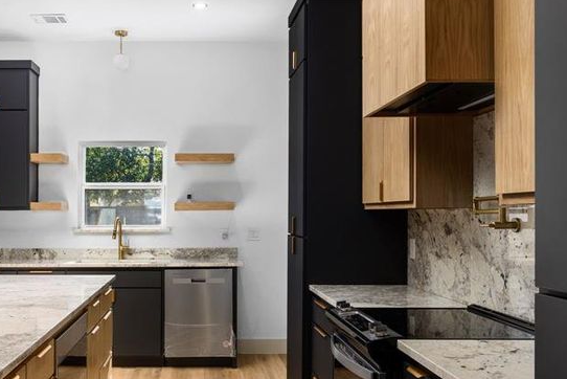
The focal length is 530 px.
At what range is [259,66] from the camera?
5.28 m

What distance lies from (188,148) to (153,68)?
856 millimetres

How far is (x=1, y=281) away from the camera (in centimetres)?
300

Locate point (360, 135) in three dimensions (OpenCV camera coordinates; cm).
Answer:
(44, -31, 326)

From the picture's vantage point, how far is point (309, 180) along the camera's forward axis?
10.5 feet

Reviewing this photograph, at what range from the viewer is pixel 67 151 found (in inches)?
196

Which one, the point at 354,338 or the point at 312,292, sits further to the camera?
the point at 312,292

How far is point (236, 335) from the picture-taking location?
15.6 ft

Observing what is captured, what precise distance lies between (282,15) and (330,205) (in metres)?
2.13

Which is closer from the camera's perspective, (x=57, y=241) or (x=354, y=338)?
(x=354, y=338)

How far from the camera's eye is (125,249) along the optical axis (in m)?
4.95

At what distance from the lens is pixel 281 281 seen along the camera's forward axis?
517 centimetres

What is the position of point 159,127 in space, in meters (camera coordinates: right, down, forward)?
(-1.22, -0.61, 5.13)

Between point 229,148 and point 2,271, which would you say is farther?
point 229,148

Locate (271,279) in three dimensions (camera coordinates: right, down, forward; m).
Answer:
(-0.13, 0.88, 5.16)

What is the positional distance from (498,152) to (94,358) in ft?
7.38

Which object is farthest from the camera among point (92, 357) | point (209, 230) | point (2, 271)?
point (209, 230)

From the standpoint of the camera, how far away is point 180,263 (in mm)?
4606

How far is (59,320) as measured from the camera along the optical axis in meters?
1.93

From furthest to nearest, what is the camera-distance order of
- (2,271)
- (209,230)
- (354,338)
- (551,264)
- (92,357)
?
(209,230)
(2,271)
(92,357)
(354,338)
(551,264)

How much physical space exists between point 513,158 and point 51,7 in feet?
12.6

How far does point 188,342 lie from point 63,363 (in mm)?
2489

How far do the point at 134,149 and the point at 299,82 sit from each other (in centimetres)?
236
